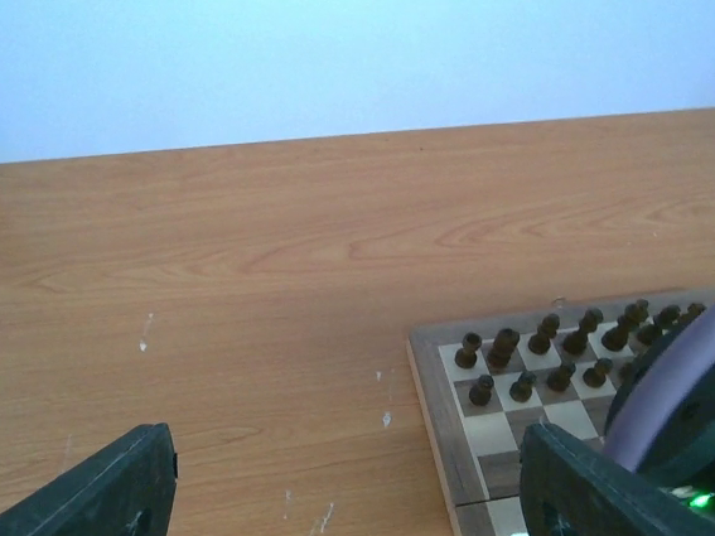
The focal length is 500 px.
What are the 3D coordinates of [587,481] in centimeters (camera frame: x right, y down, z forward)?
(3.2, 3.0, 6.8)

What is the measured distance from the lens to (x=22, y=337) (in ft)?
1.395

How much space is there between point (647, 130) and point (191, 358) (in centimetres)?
62.5

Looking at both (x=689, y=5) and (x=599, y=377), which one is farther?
(x=689, y=5)

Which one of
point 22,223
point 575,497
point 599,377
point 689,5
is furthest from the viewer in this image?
point 689,5

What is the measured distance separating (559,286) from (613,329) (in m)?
0.085

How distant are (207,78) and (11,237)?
0.878ft

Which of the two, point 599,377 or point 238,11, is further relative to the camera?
point 238,11

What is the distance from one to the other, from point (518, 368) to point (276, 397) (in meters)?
0.195

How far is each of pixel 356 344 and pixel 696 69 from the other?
0.580 metres

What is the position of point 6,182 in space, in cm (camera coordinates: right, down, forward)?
(-40.8, -10.0, 55.9)

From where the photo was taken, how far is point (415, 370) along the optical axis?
397 mm

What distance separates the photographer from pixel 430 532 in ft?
1.096

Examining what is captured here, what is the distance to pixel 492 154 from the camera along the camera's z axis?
609 millimetres

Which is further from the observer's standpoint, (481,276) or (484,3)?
(484,3)

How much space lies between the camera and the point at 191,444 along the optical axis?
36.8 cm

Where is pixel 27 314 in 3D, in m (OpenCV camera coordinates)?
(-0.304, 0.043, 0.441)

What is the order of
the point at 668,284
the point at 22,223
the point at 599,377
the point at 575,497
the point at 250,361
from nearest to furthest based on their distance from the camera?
the point at 575,497 → the point at 599,377 → the point at 250,361 → the point at 668,284 → the point at 22,223

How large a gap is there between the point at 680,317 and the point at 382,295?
246mm

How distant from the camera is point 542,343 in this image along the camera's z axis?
392 millimetres

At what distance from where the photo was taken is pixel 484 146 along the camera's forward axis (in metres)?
0.618

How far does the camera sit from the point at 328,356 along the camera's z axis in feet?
1.383

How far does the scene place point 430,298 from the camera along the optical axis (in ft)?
1.523
